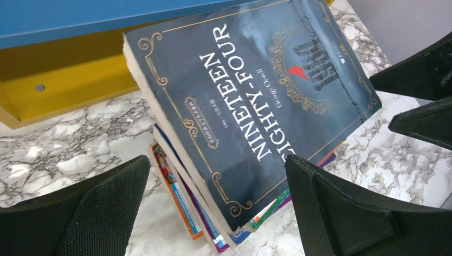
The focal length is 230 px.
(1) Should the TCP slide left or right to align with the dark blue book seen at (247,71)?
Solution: Right, I think.
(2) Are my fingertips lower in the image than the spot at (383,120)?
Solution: Yes.
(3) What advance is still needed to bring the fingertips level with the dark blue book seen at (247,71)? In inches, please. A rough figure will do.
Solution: I'd say 3 in.
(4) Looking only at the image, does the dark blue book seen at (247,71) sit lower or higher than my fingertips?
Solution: In the image, the dark blue book seen at (247,71) appears higher than the fingertips.
